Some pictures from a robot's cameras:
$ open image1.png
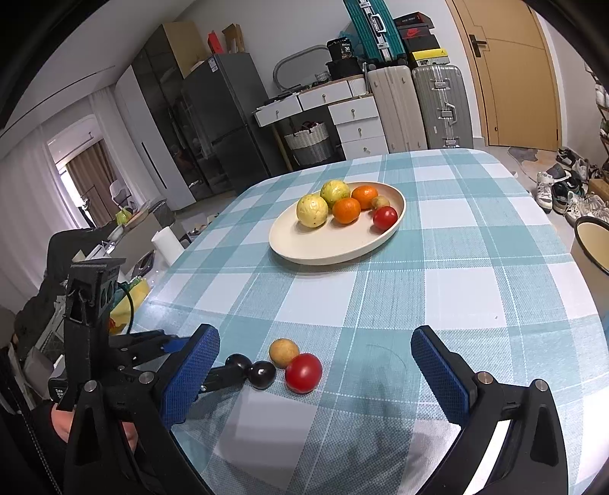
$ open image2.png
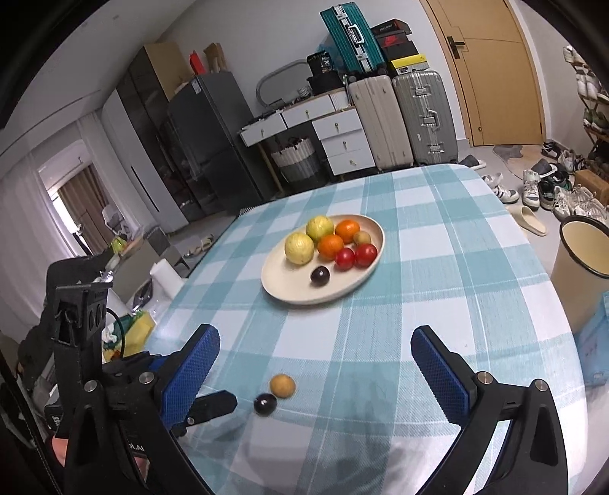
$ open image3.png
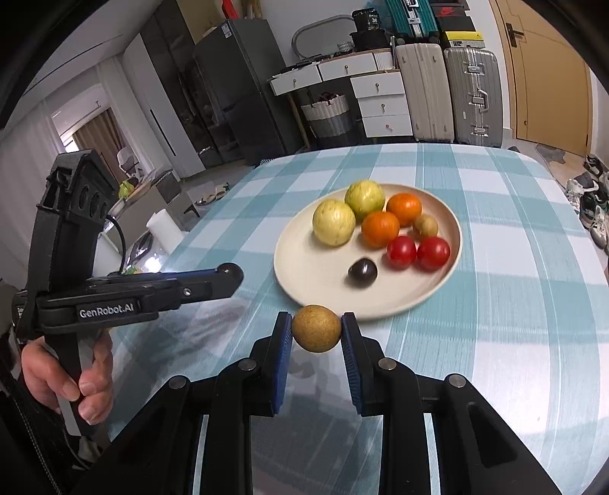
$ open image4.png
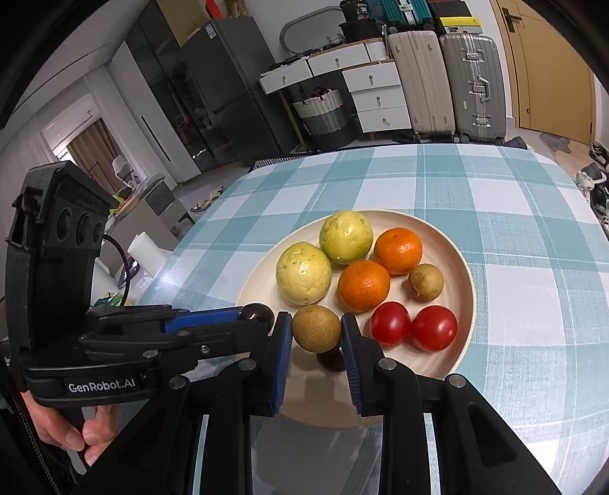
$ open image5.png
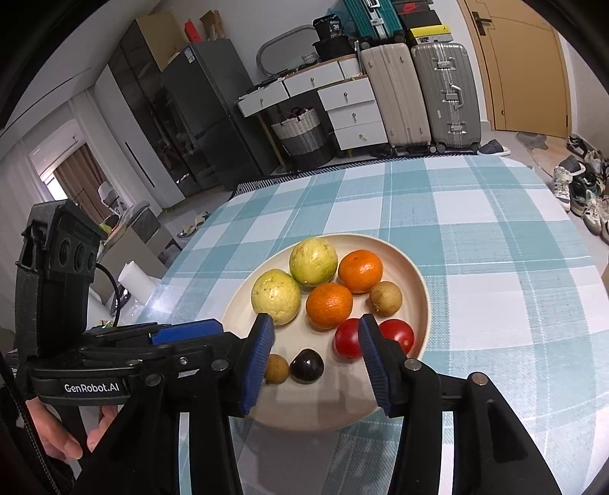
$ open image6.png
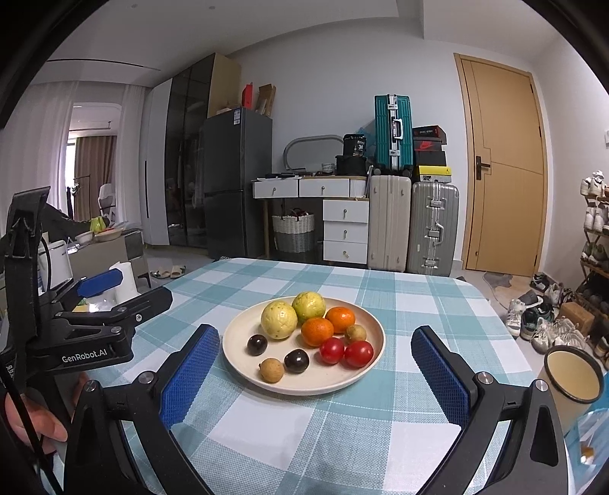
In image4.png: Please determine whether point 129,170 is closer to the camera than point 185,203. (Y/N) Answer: N
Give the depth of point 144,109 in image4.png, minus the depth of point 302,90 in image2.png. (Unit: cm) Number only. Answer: 26.0
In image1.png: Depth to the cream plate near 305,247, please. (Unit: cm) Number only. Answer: 31.6
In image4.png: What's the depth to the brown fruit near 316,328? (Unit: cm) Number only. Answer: 11.0
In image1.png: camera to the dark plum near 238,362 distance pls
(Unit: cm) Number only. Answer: 18.5
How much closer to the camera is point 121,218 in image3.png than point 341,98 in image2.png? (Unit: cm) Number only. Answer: 48.2
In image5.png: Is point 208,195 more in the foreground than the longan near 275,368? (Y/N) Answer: N
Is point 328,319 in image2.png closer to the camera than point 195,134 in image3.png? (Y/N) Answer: Y
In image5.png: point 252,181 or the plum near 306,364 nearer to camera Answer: plum near 306,364
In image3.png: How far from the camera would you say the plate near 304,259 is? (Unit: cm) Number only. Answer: 26.2
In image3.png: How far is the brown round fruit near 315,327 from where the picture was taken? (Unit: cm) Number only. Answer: 11.0
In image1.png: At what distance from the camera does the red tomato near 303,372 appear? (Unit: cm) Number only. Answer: 15.7
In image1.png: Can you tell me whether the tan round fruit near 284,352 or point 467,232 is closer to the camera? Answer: tan round fruit near 284,352
